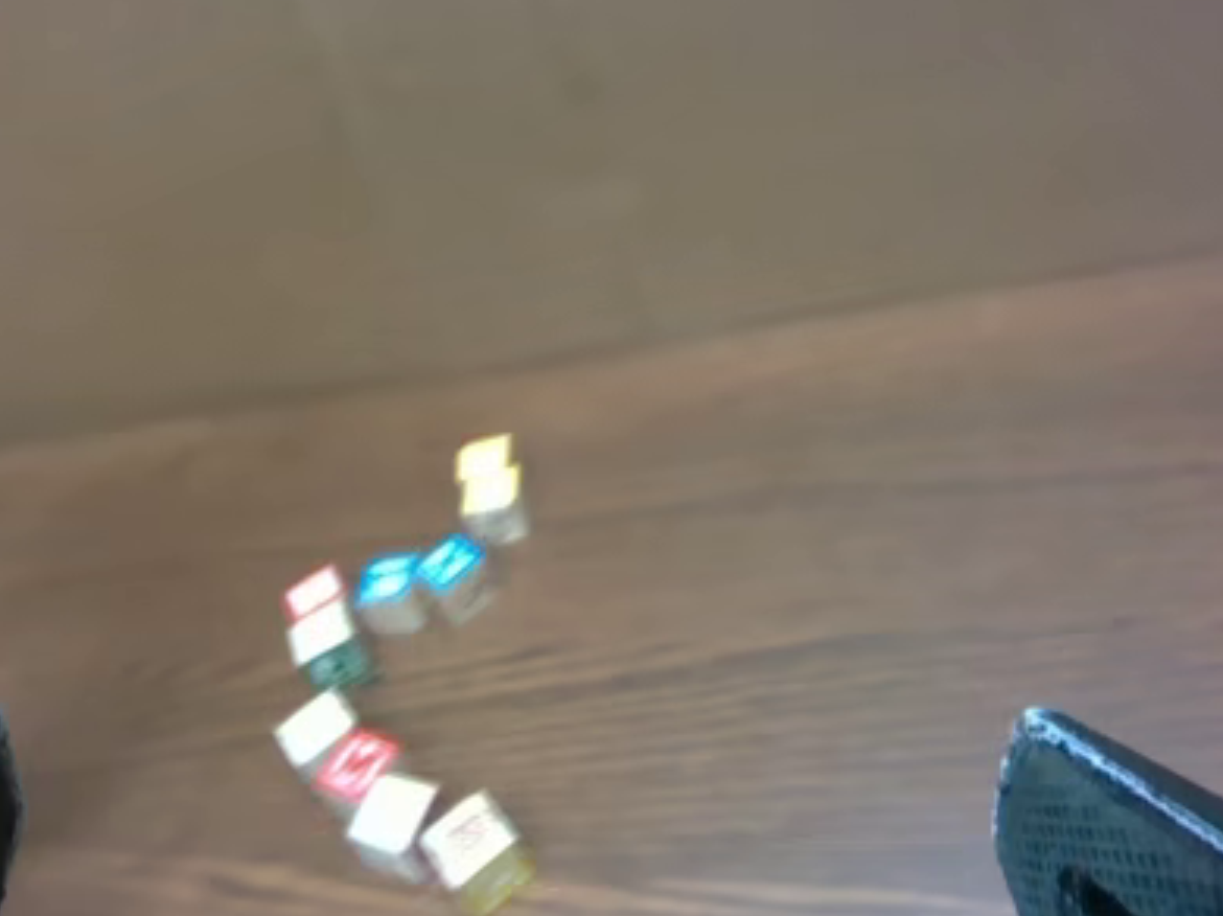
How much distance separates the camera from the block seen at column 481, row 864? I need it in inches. 16.1 inches
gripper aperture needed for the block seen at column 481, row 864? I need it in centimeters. 3.5 centimeters
